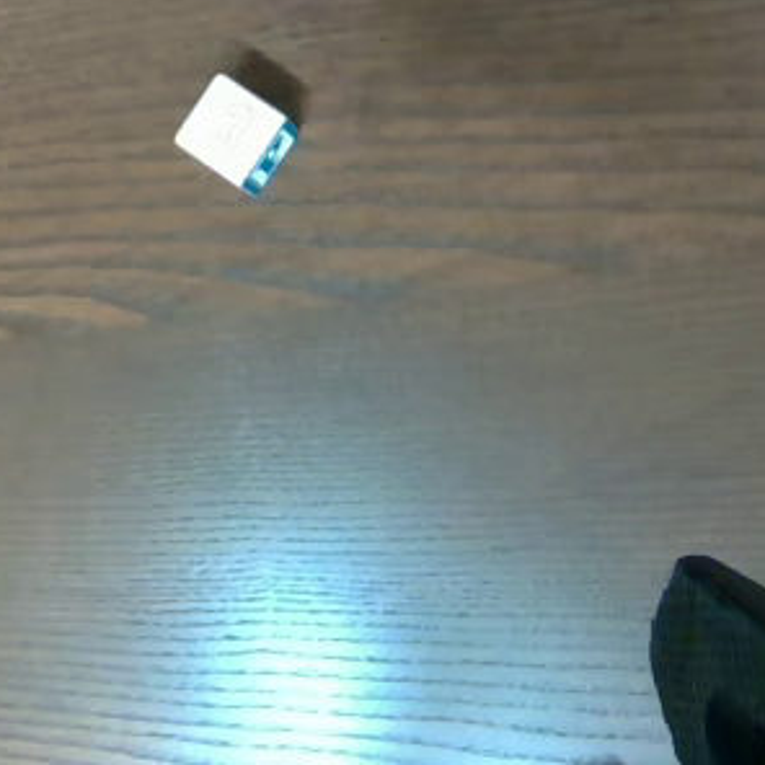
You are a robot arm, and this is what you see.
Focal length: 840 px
- Give your best guess for how wide the block @ (x=236, y=133) is. Use centimetres. Roughly is fine. Just the number.
= 4
- Where along the depth axis is the block @ (x=236, y=133), counting from the camera? Use centimetres. Roughly is fine. Just the number.
= 30
